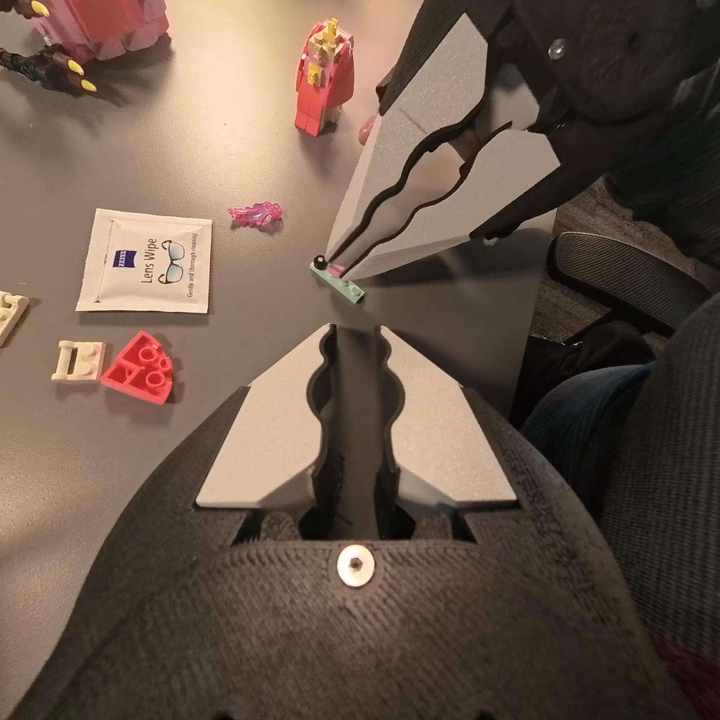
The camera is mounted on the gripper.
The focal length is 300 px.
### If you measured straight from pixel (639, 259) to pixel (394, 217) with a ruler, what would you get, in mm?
346mm

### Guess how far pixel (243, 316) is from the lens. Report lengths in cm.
14.8cm

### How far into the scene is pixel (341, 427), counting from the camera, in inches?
5.7in

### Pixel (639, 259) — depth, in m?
0.354m

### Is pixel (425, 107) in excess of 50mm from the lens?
yes

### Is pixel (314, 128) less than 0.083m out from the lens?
no

